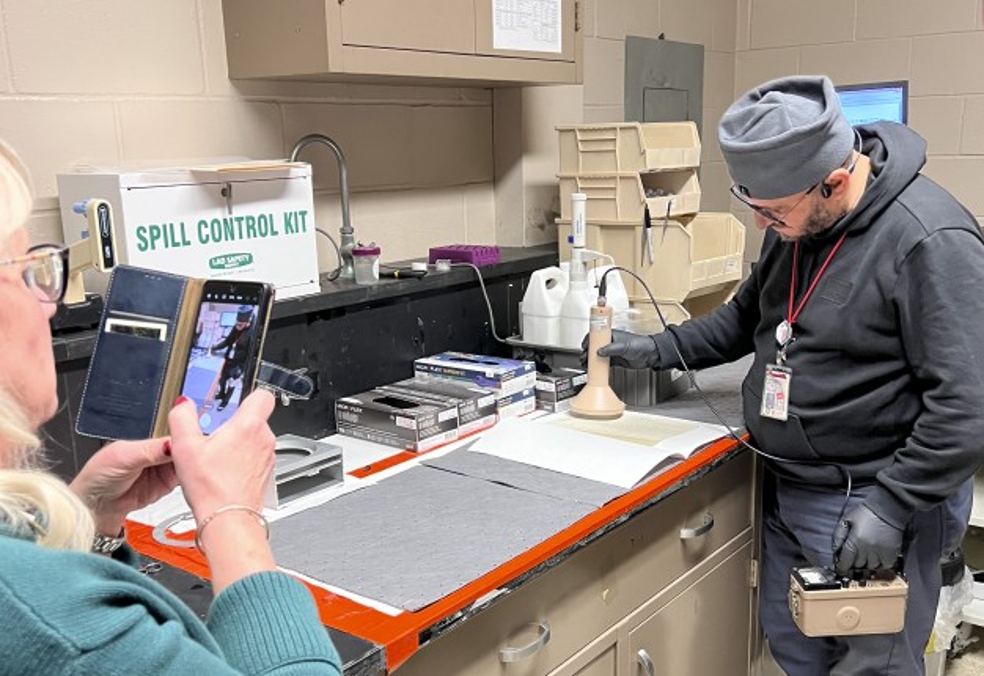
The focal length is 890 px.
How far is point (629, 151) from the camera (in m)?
2.35
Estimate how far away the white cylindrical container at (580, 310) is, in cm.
212.9
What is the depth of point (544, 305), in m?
2.17
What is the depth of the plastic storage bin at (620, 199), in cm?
236.9
